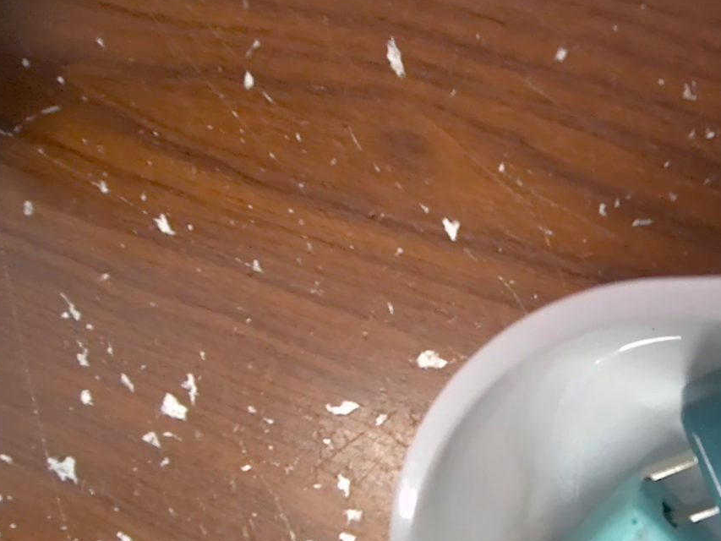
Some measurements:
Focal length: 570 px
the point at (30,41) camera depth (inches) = 8.8
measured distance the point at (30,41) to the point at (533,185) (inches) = 6.6
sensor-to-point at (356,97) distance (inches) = 6.7
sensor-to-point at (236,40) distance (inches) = 7.3
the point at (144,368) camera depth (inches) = 8.6
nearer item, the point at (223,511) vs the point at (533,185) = point at (533,185)
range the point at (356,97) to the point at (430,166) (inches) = 1.1
